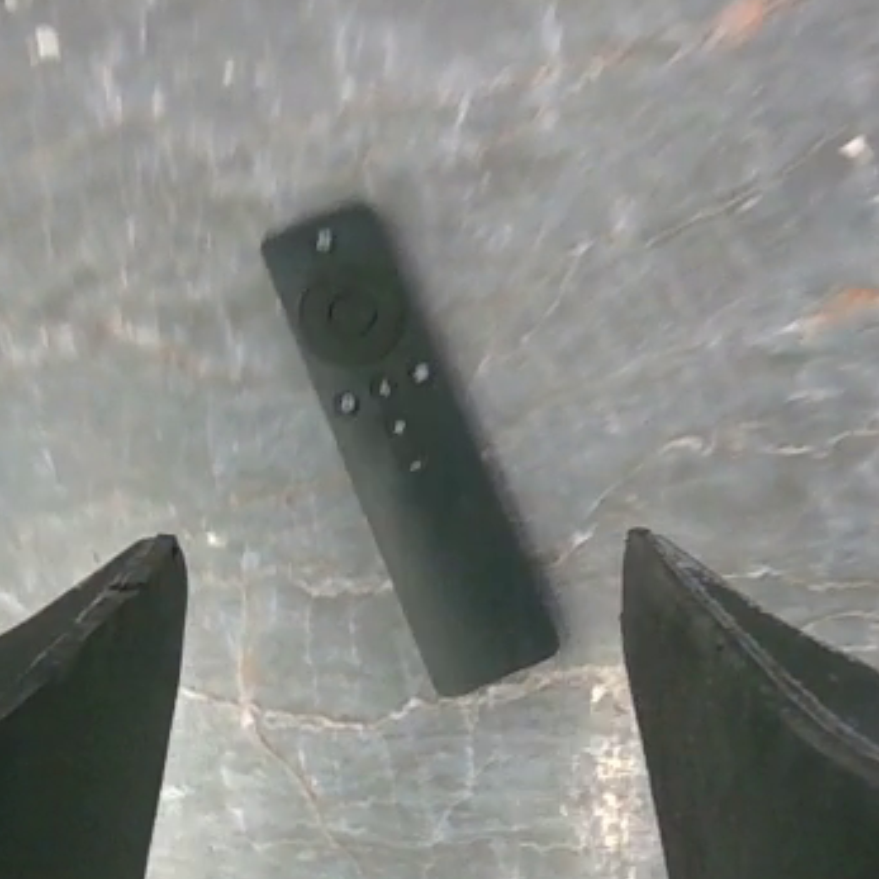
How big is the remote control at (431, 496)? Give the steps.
Actual size ≈ 14.9 cm
Endpoints: (318, 217), (504, 674)
Apparent size = sqrt((504 - 318)^2 + (674 - 217)^2) = 493 px
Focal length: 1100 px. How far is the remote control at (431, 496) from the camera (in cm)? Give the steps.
Distance = focal length * actual size / apparent size = 1100 * 14.9 / 493 = 33.2 cm
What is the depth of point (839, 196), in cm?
34.0
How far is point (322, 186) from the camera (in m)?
0.353
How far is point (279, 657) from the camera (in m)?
0.328
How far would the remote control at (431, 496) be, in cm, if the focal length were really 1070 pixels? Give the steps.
Distance = focal length * actual size / apparent size = 1070 * 14.9 / 493 = 32.3 cm
